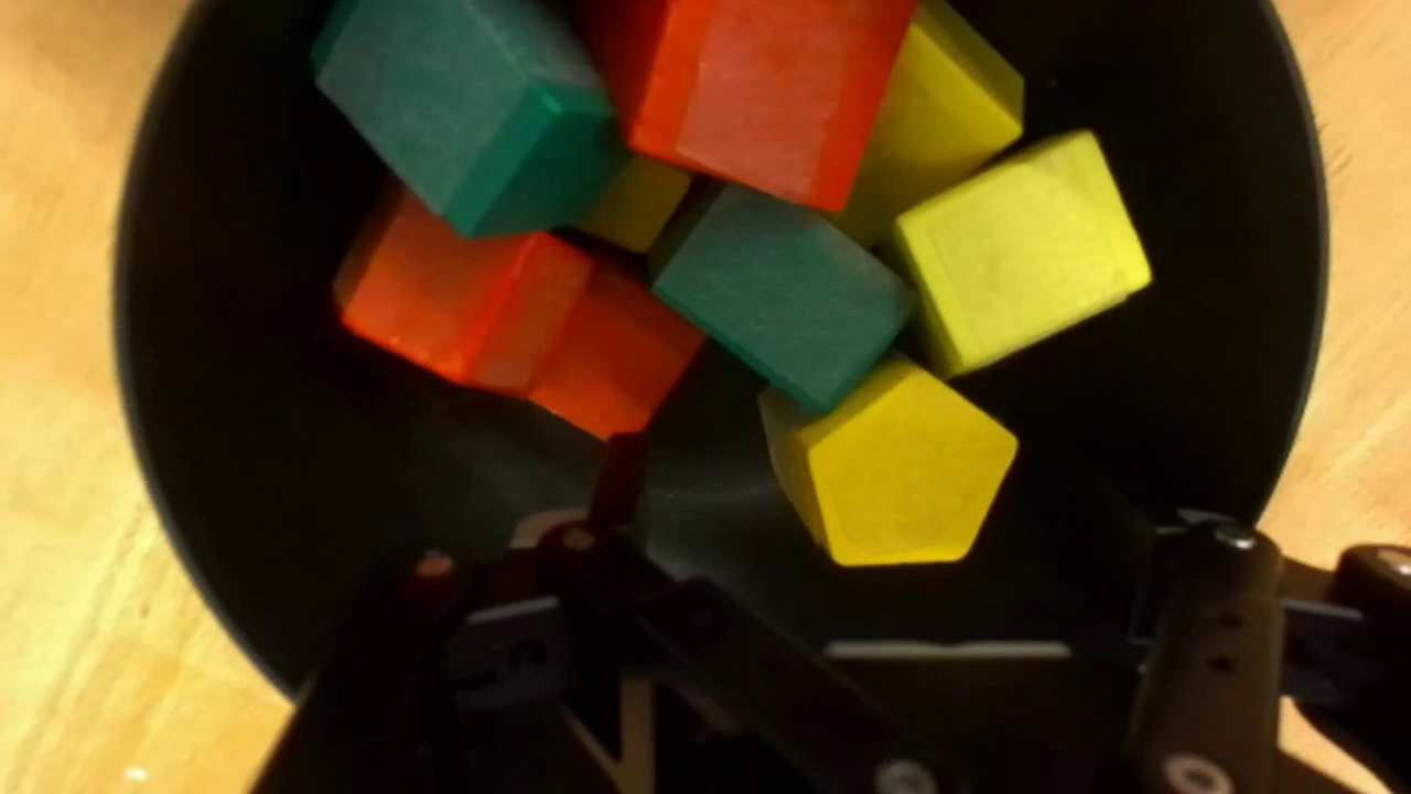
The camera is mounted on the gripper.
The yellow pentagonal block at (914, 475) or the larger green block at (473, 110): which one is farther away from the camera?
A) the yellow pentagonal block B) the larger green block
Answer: A) the yellow pentagonal block
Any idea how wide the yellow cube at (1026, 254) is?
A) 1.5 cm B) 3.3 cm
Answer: B) 3.3 cm
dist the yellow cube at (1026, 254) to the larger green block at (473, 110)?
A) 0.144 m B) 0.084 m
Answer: B) 0.084 m
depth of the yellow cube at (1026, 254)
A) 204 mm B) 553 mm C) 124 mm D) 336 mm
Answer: C) 124 mm
